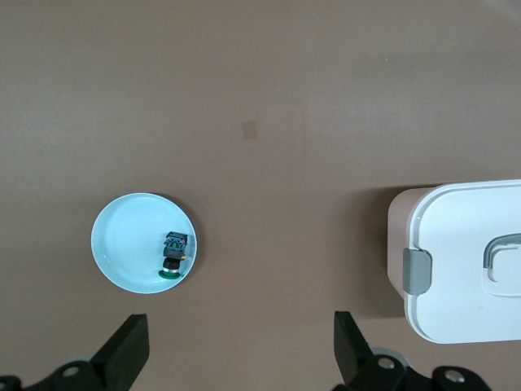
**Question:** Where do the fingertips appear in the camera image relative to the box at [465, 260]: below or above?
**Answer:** Below.

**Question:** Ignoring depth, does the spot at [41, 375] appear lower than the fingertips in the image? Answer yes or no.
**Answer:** Yes.

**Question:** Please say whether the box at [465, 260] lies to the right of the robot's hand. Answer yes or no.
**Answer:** yes

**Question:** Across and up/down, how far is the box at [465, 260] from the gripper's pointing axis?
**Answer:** Right 11.3 in and down 1.8 in.

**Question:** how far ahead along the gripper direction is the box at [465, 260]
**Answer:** 10.4 in.

